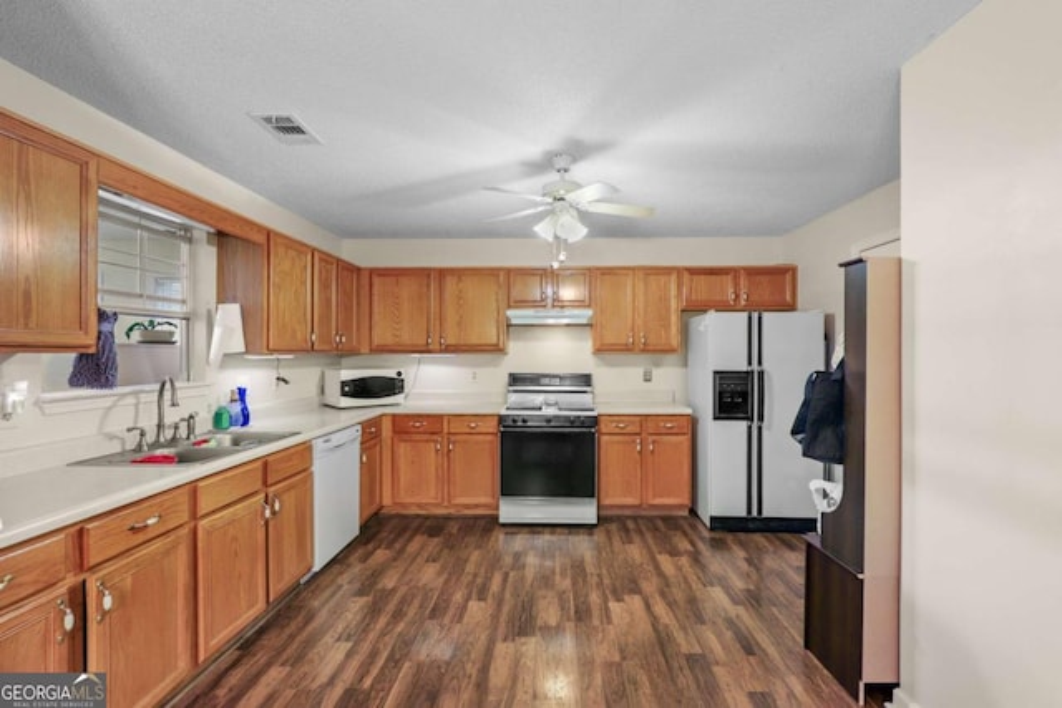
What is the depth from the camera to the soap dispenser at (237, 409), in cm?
300.2
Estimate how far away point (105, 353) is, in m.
2.09
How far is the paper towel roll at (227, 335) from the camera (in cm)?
286.9
